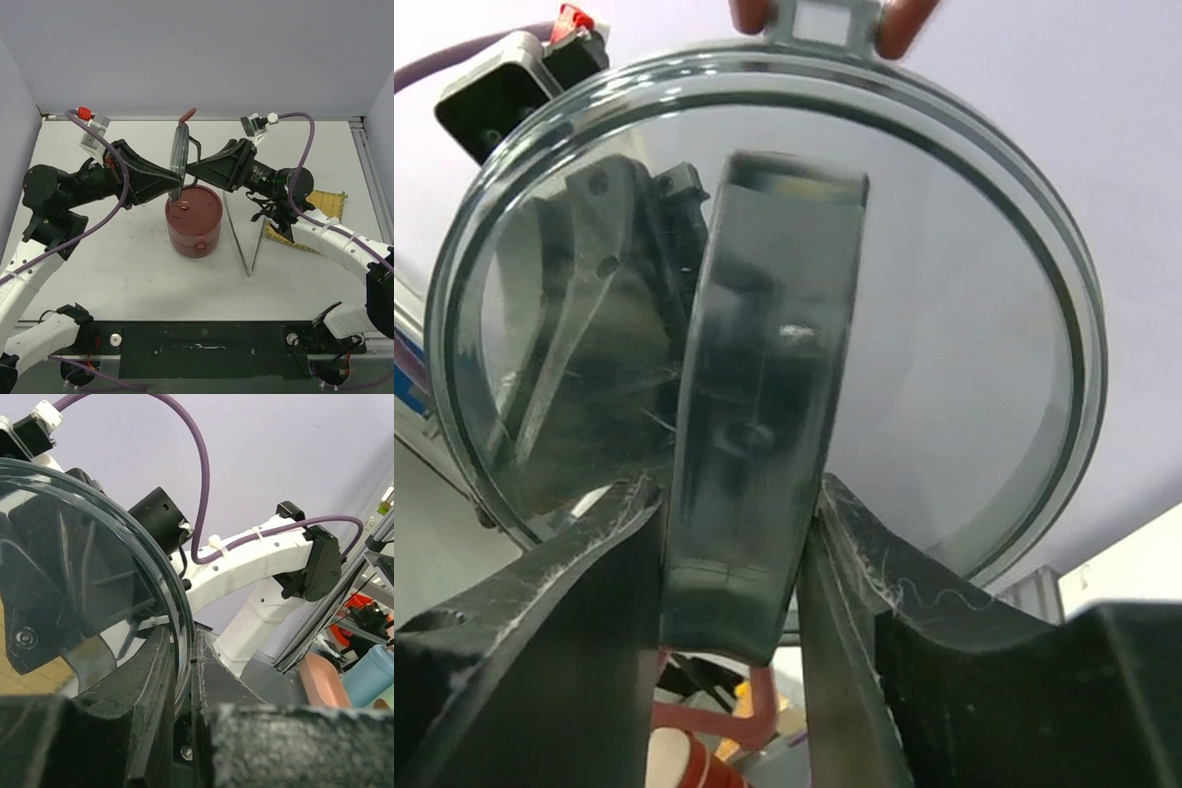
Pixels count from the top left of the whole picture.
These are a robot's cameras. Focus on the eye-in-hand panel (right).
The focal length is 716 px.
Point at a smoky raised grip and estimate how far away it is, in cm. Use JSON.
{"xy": [761, 395], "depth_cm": 10.9}
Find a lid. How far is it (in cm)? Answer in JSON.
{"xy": [974, 361], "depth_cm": 14.6}
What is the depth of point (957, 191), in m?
0.125
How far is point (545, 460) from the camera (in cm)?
16.6
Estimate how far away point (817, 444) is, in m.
0.111
